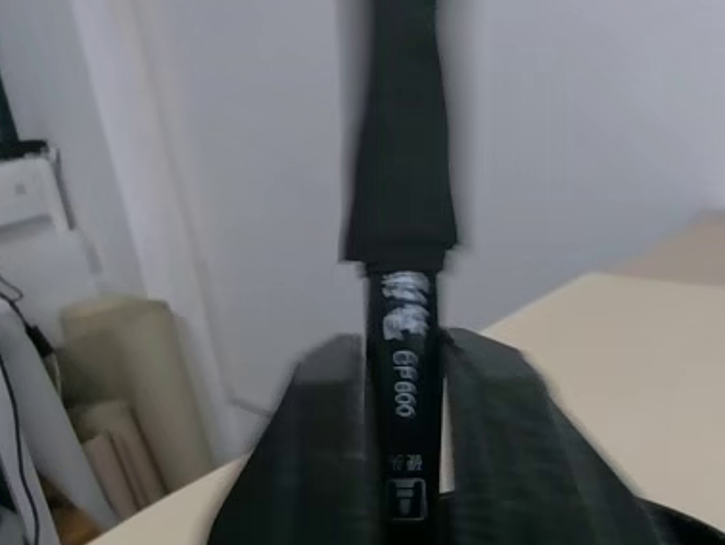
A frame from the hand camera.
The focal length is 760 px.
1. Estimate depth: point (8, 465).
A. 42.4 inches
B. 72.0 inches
A
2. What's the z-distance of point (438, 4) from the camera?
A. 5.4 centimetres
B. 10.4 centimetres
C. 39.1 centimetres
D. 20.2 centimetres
B
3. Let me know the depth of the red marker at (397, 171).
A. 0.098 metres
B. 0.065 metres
A
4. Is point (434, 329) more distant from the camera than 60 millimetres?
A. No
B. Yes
B
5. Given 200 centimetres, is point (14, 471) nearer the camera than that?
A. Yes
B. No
A
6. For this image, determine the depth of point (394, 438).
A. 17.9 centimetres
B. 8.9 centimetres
B
